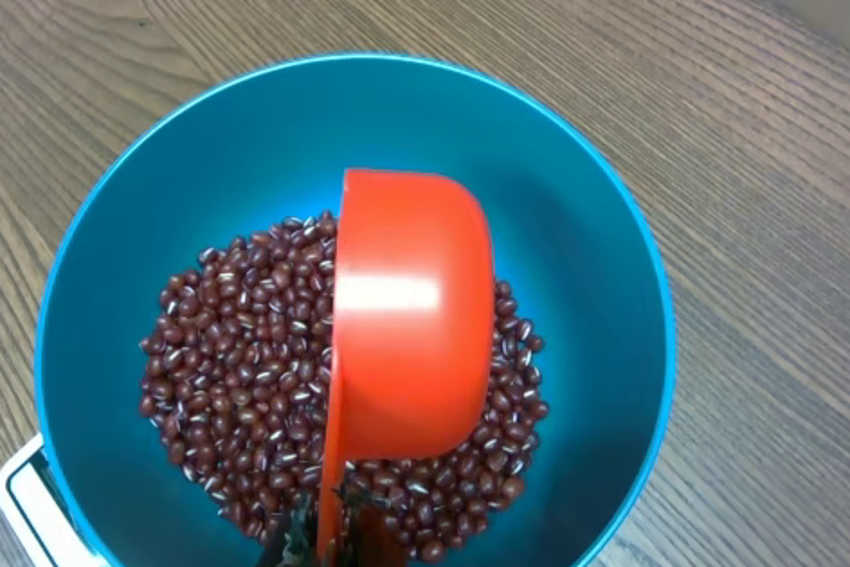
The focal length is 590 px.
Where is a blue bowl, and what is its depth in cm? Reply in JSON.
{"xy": [236, 164], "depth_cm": 20.2}
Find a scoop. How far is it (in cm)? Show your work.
Pixel: (413, 245)
Endpoints: (332, 362), (486, 373)
Size in the image = sqrt((486 - 332)^2 + (373 - 362)^2) = 154 px
Actual size: about 2.8 cm
Distance from the camera = focal length * actual size / size in the image = 590 * 2.8 / 154 = 10.7 cm
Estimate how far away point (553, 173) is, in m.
0.173
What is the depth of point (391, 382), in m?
0.103
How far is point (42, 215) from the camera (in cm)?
29.3
